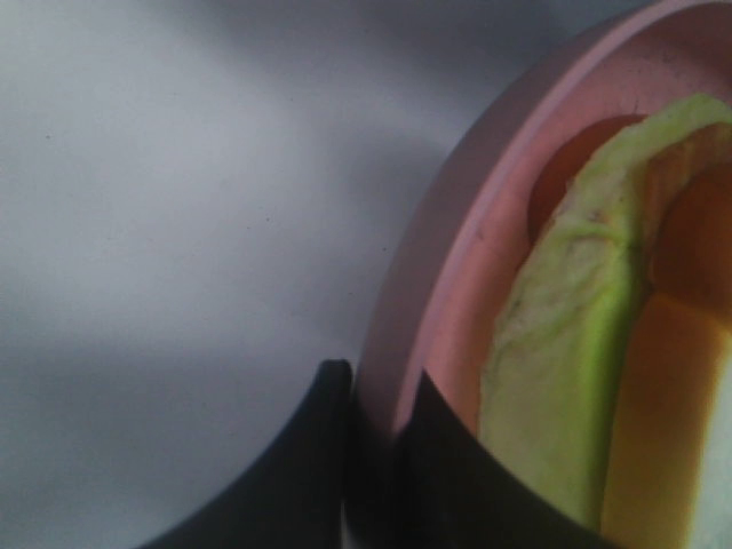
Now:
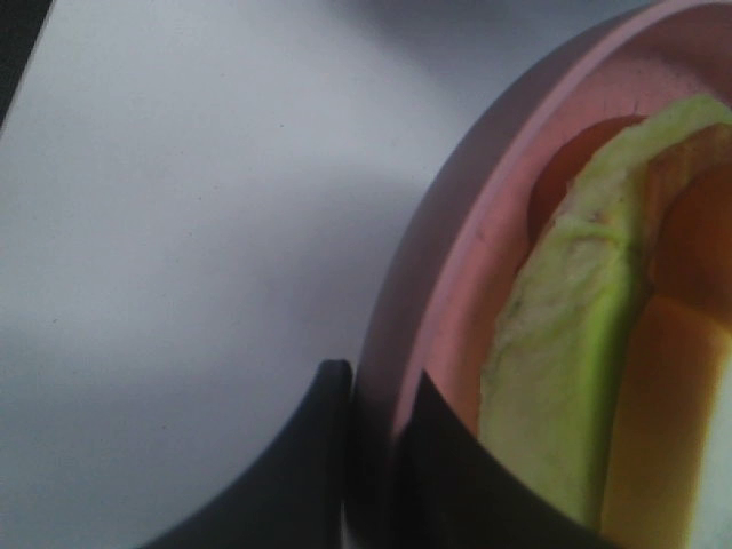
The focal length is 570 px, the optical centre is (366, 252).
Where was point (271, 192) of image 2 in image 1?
[28, 227]
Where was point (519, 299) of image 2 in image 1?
moved
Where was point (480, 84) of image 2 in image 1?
[372, 136]
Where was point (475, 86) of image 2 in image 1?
[363, 137]
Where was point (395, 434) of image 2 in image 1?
on the gripper
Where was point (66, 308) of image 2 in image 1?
out of view
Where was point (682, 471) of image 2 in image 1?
moved
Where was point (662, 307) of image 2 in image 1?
moved
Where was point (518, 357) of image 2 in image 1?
moved
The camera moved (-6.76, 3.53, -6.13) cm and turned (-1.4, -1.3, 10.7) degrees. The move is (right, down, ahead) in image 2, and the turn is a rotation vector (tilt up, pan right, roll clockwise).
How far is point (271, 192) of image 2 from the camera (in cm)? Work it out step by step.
Match in image 1: (28, 227)
Lens distortion: small
Without the rotation = (28, 227) rotated by (1.4, 1.3, -10.7) degrees = (45, 275)
Parallax in x = 45 − 271 = -226 px
Pixels from centre = 45 − 366 = -321 px
Depth = (focal length × move right − pixels from centre × move ahead) / parallax = (570 × (-6.76) − (-321) × (-6.13)) / (-226) = (-3853.2 − 1967.73) / (-226) = -5820.93 / (-226) = 25.8 cm
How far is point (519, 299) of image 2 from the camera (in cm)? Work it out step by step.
Match in image 1: it moved, so can't triangulate
Depth ≈ 13.2 cm
